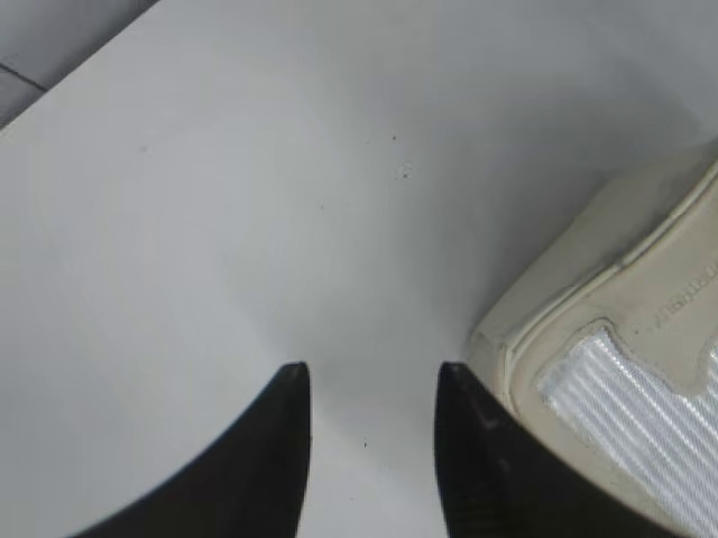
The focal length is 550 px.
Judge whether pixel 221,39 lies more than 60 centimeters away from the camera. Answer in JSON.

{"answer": false}

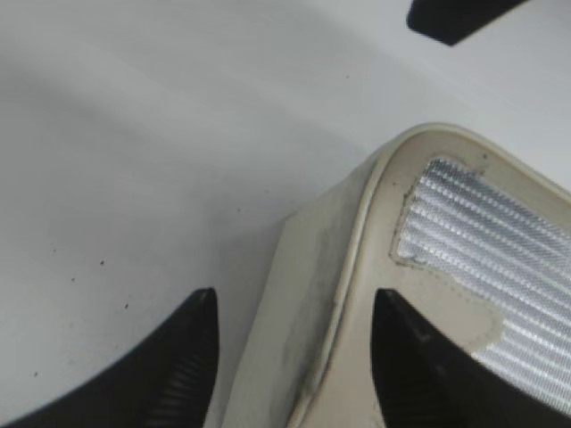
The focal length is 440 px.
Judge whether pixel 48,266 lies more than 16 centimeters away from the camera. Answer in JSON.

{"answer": true}

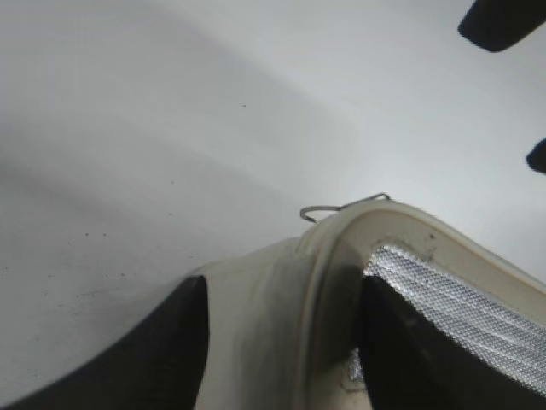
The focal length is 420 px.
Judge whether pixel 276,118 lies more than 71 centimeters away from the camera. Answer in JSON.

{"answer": false}

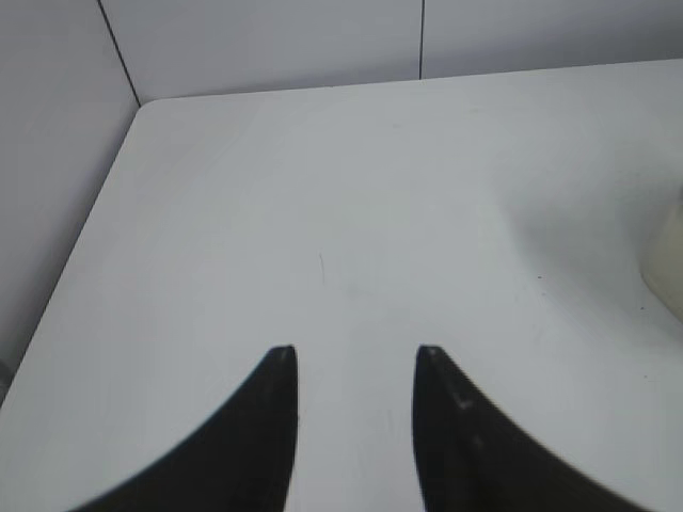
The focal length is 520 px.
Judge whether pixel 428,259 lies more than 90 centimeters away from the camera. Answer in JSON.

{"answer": false}

